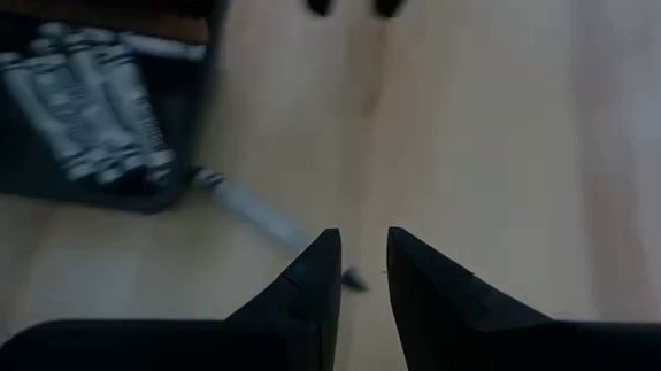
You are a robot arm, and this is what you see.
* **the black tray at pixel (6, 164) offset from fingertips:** Left: 15.0 cm, up: 0.5 cm, forward: 5.6 cm.
